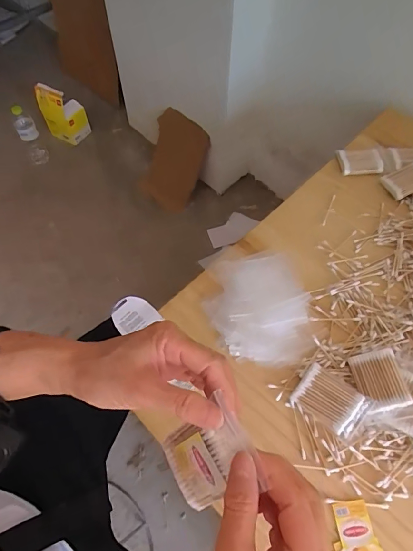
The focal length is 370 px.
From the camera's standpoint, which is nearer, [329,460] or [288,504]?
[288,504]

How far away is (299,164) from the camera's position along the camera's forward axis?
1.14m

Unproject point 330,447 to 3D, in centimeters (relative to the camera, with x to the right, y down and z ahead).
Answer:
(15.2, 20.9, 46.5)

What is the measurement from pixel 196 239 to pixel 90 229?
338mm

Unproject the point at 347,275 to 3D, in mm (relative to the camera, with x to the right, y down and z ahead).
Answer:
(216, -2, 575)

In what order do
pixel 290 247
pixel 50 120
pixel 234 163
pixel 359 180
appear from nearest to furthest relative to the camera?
pixel 290 247, pixel 359 180, pixel 234 163, pixel 50 120

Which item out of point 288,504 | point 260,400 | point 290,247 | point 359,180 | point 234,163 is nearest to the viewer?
point 288,504

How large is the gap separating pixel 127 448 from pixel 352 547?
0.61 metres

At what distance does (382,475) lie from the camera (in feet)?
1.49

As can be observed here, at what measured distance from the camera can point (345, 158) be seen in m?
0.66

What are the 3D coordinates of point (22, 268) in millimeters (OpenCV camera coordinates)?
(-550, -22, 1114)

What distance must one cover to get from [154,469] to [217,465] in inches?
28.21

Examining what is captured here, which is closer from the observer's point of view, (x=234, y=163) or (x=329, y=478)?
(x=329, y=478)

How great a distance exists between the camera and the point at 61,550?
14.50 inches

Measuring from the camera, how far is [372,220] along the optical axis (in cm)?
62.1

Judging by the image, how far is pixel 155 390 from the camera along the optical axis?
25.4cm

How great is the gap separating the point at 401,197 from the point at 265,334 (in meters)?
0.34

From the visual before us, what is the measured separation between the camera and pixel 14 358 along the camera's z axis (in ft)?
0.88

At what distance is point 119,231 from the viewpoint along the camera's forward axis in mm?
1180

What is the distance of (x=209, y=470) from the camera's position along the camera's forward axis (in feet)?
0.88

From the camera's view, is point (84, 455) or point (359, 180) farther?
point (359, 180)

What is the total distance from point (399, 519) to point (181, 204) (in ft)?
3.18

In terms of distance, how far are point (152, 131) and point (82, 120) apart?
9.74 inches
